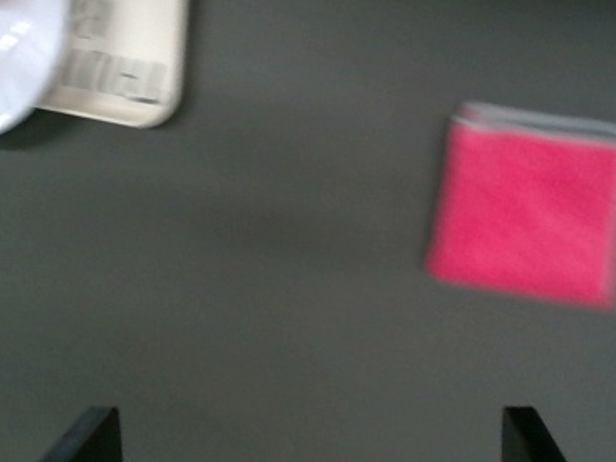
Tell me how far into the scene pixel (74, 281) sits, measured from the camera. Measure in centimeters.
54.2
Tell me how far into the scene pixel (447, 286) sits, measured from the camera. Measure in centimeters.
46.5
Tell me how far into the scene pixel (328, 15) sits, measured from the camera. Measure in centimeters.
43.1
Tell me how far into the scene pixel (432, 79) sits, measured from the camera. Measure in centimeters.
42.6
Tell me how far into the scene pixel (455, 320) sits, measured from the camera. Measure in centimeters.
47.0
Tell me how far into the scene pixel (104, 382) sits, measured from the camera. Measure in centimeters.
56.3
